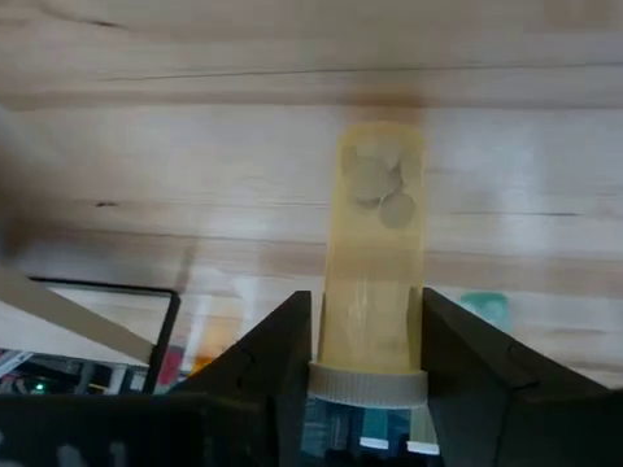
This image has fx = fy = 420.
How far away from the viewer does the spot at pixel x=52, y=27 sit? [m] approximately 0.100 m
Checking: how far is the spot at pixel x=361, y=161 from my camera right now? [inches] approximately 3.9 in
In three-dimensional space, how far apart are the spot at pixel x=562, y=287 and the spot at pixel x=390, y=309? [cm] approximately 14.0 cm
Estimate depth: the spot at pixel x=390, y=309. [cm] approximately 8.9 cm
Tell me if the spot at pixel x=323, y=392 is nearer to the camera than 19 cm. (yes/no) yes
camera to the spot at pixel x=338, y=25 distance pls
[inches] approximately 3.5 in
